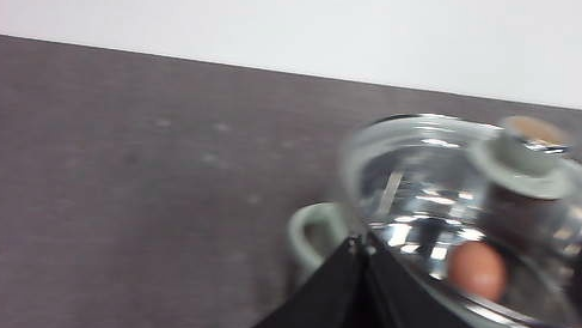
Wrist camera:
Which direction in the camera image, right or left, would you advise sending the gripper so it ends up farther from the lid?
left

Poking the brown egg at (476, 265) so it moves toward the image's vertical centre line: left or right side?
right

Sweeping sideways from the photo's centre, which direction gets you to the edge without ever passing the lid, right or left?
left

